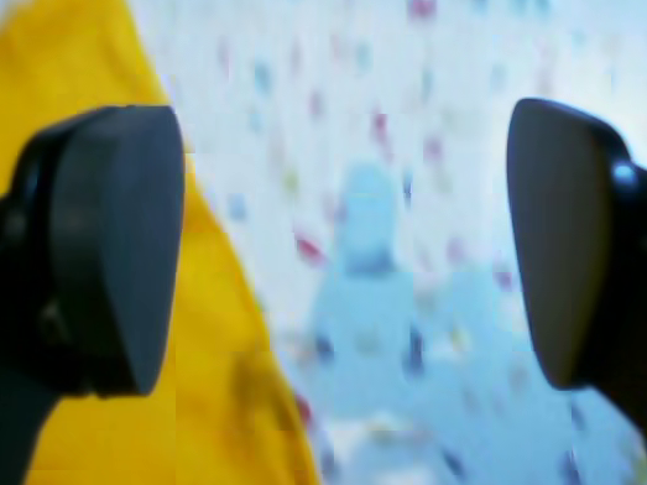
Estimate how far from the lens the point at 458,47 is. Give it in mm. Just the number.
Answer: 270
What is the distance between the point at 448,418 and the point at 32,167, measured point to point, in mm? Just the number.
Answer: 194
How far is the point at 448,418 from me, looking through this camera, in mm? Just the number.
Answer: 244
How far away from the viewer does the point at 381,307 sit, in mm? Just the number.
Answer: 252
What depth would a depth sensor at the camera report for the point at 396,204, in mm? Just the number.
Answer: 259
How far away does the point at 537,67 sit from the point where this was shot, in mm? Just the number.
Answer: 267
Which is closer to where the photo was taken from, the point at 32,167 or the point at 417,45?
Answer: point at 32,167
